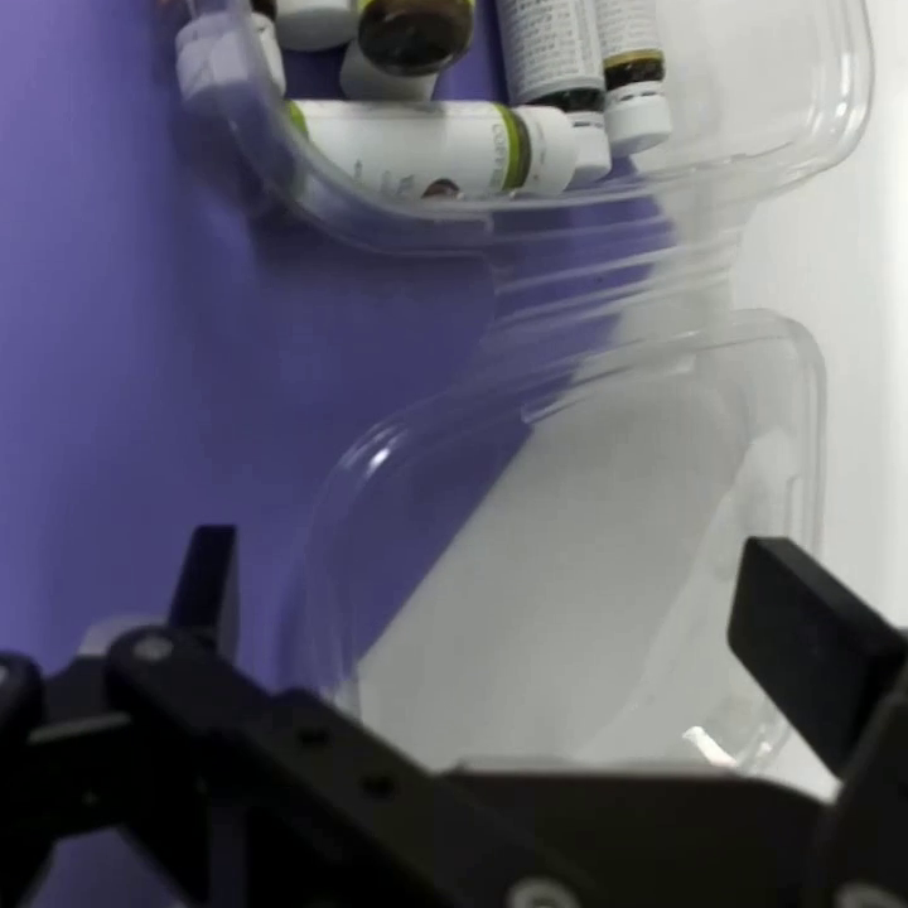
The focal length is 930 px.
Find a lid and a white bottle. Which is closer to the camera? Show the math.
Lid: at (540, 515), depth: about 24.8 cm
White bottle: at (449, 149), depth: about 20.4 cm
Comparison: 20.4 < 24.8
Closer to the camera: white bottle
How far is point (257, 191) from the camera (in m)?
0.208
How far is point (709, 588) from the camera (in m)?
0.282
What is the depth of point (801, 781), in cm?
29.8
